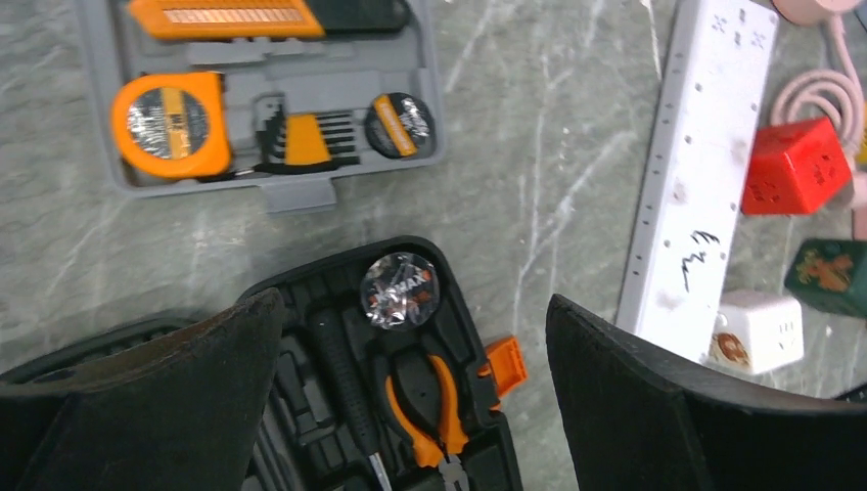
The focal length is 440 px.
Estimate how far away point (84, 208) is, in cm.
26.2
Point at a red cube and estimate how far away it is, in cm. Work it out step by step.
Location: (799, 173)
Opposite edges: (785, 125), (801, 214)
Span in pixels = √((801 − 785)² + (214 − 125)²) = 90 px
Physical span ≈ 7.7 cm
Distance = focal length × physical span / span in pixels = 440 × 7.7 / 90 = 37.6 cm
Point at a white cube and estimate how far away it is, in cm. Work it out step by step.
Location: (757, 342)
Opposite edges: (715, 327), (803, 340)
Span in pixels = √((803 − 715)² + (340 − 327)²) = 89 px
Physical span ≈ 6.9 cm
Distance = focal length × physical span / span in pixels = 440 × 6.9 / 89 = 34.1 cm
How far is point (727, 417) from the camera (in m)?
0.057
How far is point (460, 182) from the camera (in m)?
0.329
